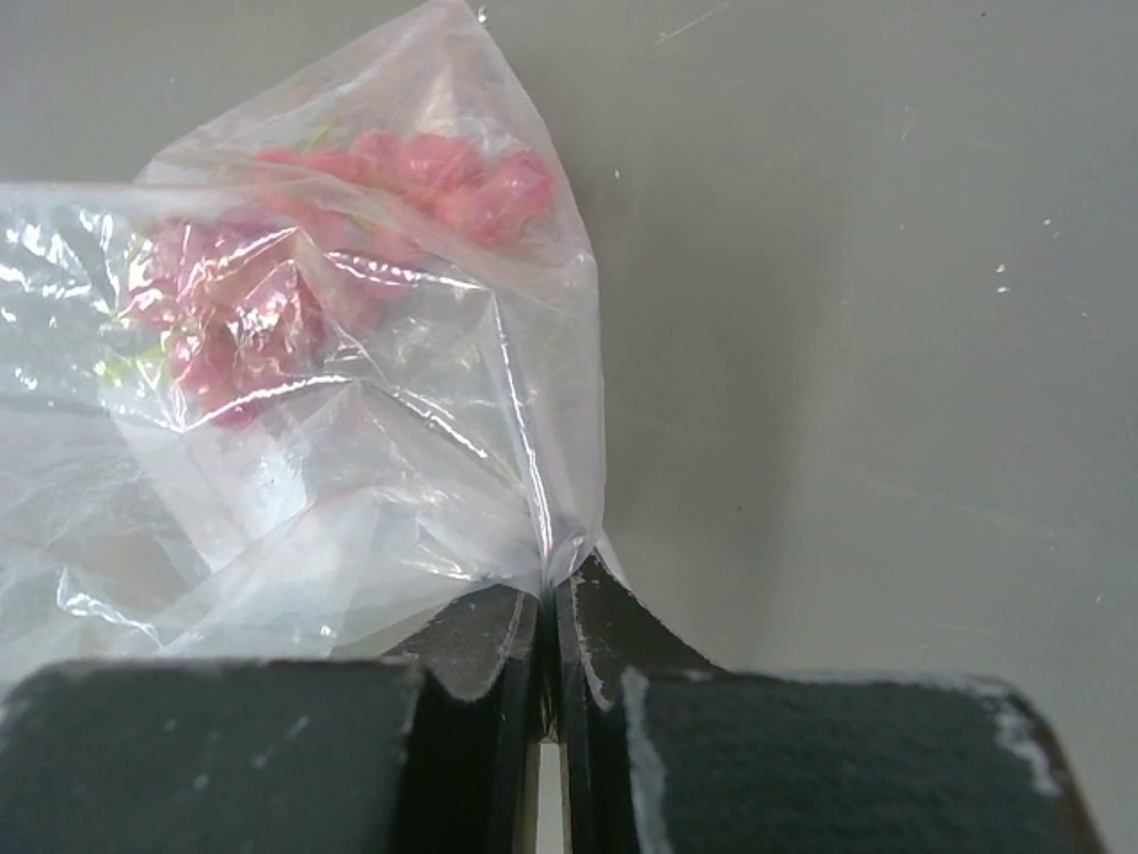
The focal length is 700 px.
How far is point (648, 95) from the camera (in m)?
0.212
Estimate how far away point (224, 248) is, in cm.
25.0
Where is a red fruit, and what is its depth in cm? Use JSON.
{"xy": [436, 164], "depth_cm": 23.2}
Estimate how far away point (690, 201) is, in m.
0.206
